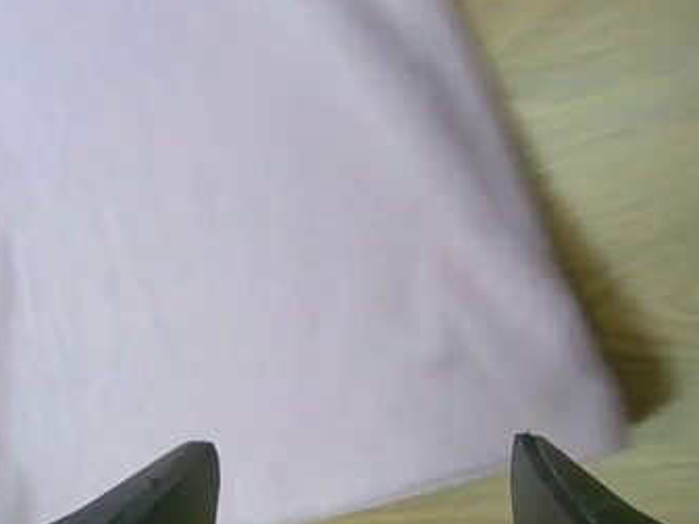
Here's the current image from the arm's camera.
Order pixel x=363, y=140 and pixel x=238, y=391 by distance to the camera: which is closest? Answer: Pixel x=363, y=140, it seems.
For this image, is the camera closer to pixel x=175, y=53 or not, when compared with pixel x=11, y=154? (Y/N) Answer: Y.
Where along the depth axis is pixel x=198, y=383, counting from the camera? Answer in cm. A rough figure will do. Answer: Estimated at 33 cm.
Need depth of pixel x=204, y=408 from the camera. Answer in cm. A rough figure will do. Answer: It's about 33 cm away.
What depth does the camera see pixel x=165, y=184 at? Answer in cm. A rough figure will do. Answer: I'd say 32 cm.
